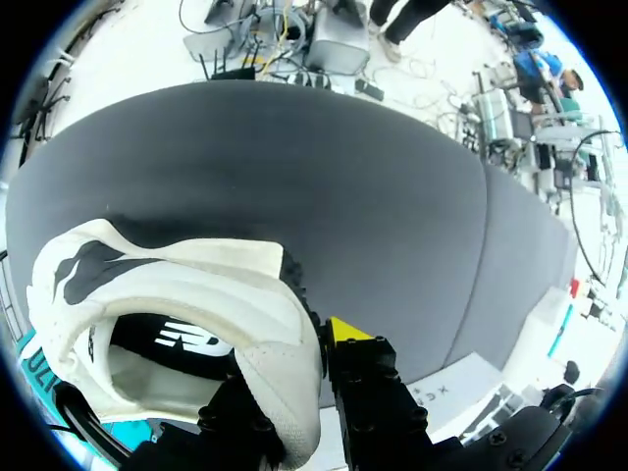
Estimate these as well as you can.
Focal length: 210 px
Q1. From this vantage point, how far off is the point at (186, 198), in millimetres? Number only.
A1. 145

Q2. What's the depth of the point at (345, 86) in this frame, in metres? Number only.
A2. 0.743

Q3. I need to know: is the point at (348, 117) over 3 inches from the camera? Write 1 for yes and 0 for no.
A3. 1

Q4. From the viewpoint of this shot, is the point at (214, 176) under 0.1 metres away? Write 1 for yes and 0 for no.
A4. 0

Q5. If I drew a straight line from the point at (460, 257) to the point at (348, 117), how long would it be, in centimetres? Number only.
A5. 21.4

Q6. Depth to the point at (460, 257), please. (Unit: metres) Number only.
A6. 0.219

